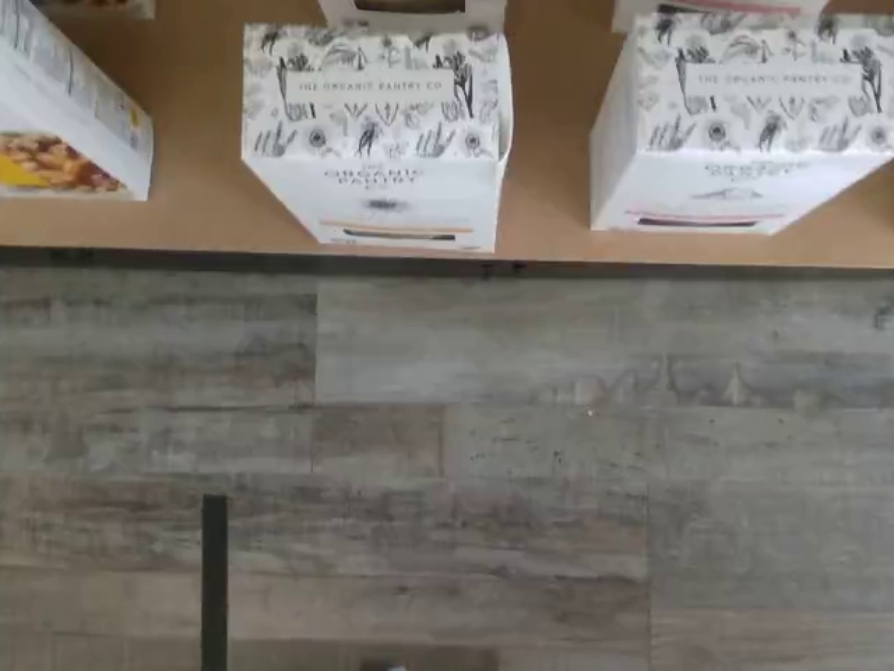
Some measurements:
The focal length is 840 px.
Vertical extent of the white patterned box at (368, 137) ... 19.2 cm.
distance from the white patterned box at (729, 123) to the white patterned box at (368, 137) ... 16.3 cm.
